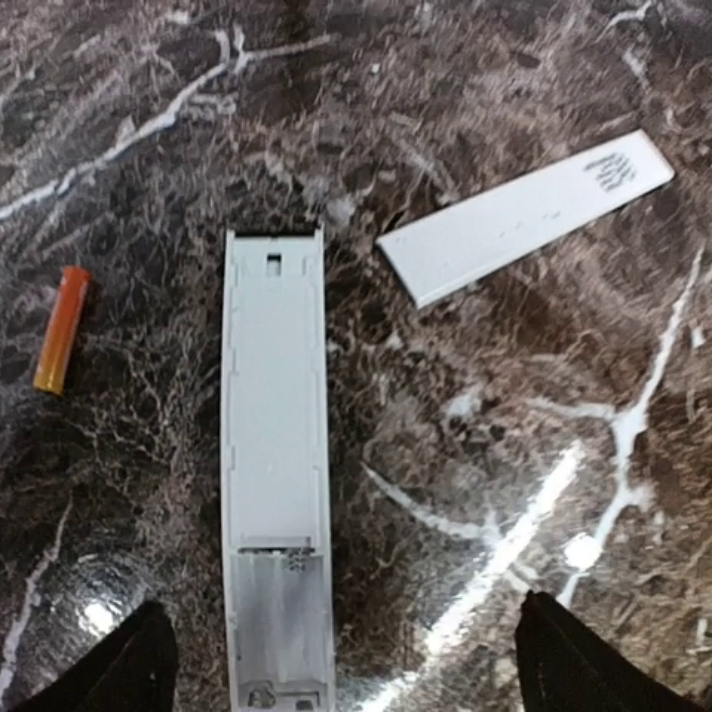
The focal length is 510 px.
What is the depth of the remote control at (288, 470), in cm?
14.0
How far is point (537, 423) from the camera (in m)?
0.164
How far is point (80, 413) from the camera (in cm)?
15.3
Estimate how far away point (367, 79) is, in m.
0.196
